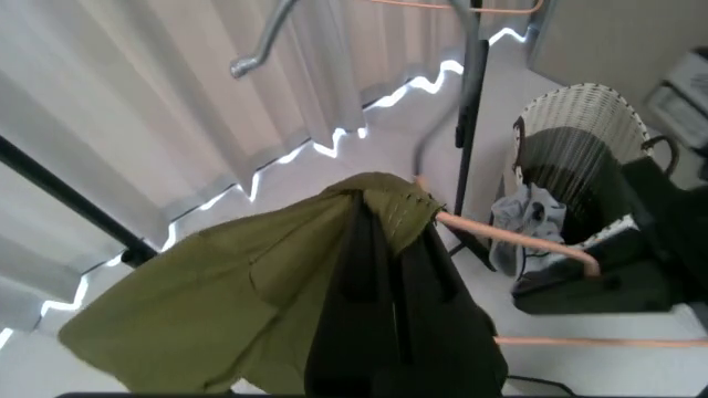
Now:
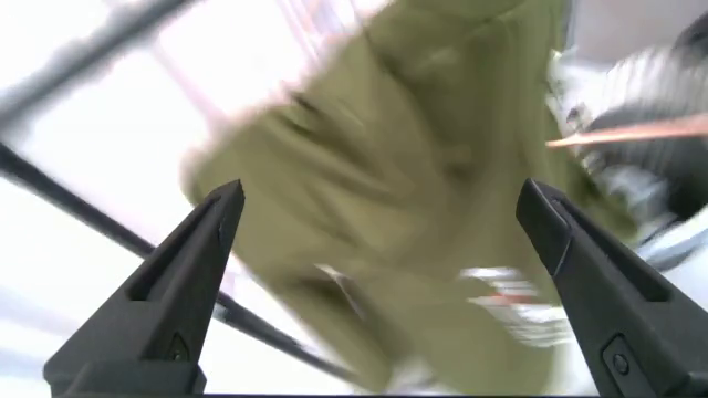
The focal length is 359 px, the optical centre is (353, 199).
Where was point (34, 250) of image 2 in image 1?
out of view
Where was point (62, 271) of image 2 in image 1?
out of view
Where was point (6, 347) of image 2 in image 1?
out of view
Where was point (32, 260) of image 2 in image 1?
out of view
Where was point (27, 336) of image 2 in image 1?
out of view
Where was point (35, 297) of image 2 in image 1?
out of view
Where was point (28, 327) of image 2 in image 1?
out of view
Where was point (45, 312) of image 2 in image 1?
out of view
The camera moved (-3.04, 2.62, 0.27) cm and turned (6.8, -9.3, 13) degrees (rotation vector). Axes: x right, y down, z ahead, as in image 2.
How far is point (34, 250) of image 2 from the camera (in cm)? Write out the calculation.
Match in image 1: out of view, so can't triangulate
Depth ≈ 98.0 cm
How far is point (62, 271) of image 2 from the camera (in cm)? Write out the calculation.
Match in image 1: out of view, so can't triangulate
Depth ≈ 105.1 cm
